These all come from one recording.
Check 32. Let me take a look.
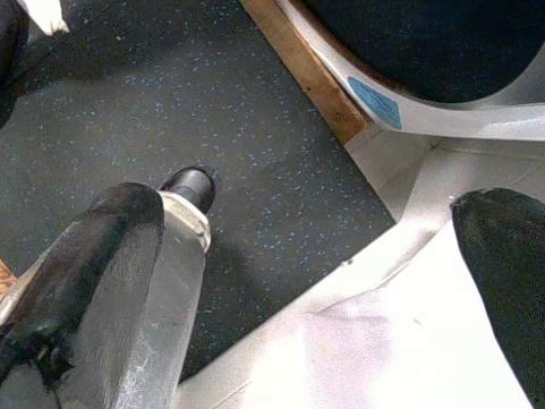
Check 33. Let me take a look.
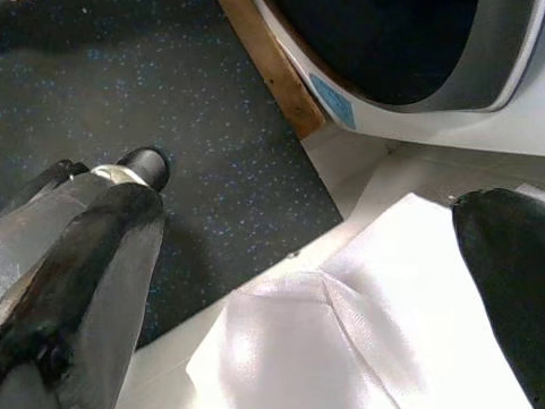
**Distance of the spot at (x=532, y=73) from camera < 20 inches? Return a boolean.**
True

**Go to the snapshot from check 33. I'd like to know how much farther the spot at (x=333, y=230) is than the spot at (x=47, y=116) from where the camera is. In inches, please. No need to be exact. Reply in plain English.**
The gap is 4 inches.

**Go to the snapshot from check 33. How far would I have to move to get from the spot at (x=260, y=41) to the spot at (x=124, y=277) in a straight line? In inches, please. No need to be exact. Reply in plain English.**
Just about 26 inches.

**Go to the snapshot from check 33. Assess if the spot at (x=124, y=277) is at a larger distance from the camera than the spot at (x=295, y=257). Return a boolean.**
False

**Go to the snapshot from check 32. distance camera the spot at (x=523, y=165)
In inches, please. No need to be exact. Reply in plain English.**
Around 24 inches.

